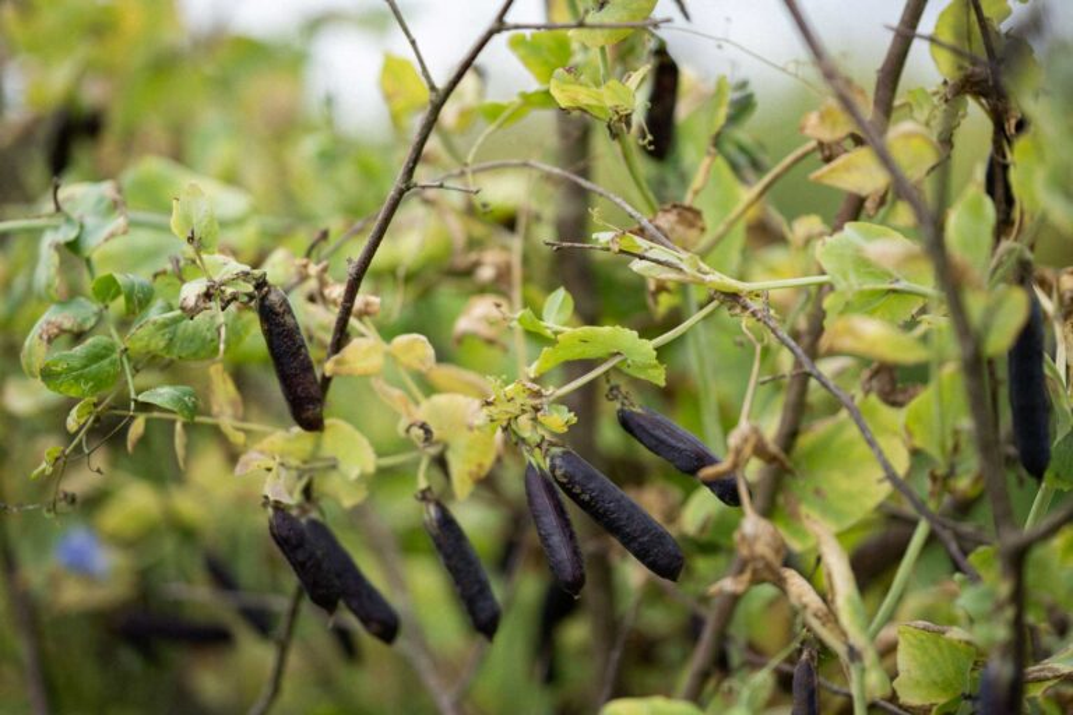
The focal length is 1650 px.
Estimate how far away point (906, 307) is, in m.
0.636
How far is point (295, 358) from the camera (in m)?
0.637
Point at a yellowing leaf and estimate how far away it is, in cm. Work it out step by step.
Location: (871, 168)
Endpoints: (813, 180), (936, 143)
Size in the image = sqrt((936 - 813)^2 + (180 - 143)^2) = 128 px
True size: about 5.1 cm
Distance from the camera = focal length * true size / size in the image = 1650 * 5.1 / 128 = 65.7 cm
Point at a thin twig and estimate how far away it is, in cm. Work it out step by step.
Location: (579, 182)
Endpoints: (453, 171), (676, 246)
Size in the image = sqrt((676 - 453)^2 + (246 - 171)^2) = 235 px
True size: about 9.1 cm
Distance from the camera = focal length * true size / size in the image = 1650 * 9.1 / 235 = 63.9 cm
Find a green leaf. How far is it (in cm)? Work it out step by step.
Location: (840, 471)
Endpoints: (785, 536), (893, 408)
Size in the image = sqrt((893 - 785)^2 + (536 - 408)^2) = 167 px
True size: about 7.5 cm
Distance from the camera = focal length * true size / size in the image = 1650 * 7.5 / 167 = 74.1 cm
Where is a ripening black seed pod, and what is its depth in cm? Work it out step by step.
Location: (1030, 394)
Endpoints: (1030, 289), (1034, 476)
Size in the image = sqrt((1034 - 1030)^2 + (476 - 289)^2) = 187 px
True size: about 6.7 cm
Distance from the camera = focal length * true size / size in the image = 1650 * 6.7 / 187 = 59.1 cm
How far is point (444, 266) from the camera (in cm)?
94.5
